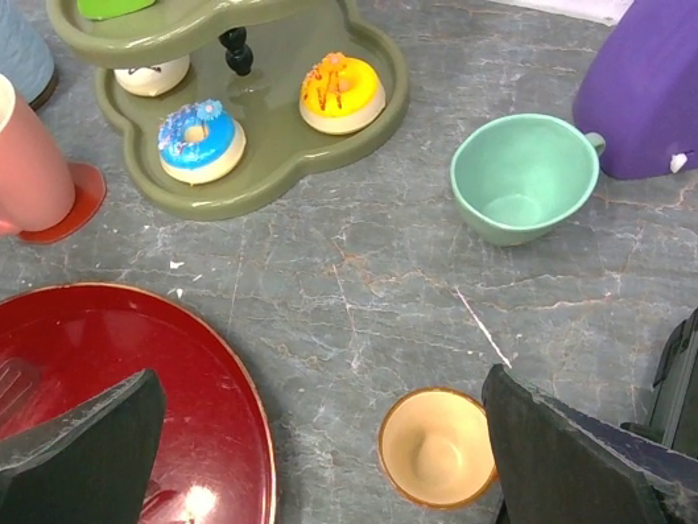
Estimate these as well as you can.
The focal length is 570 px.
Q: tool tip to the red plate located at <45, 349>, distance please
Report lengths in centimetres.
A: around 33.5 cm
Q: tool tip to the green mug located at <527, 159>, distance please
Report lengths in centimetres.
A: around 31.6 cm
Q: tool tip to the pink mug located at <33, 192>, distance please
Report lengths in centimetres.
A: around 36.3 cm
Q: tool tip to the blue-iced donut, distance please
Report lengths in centimetres.
A: around 35.3 cm
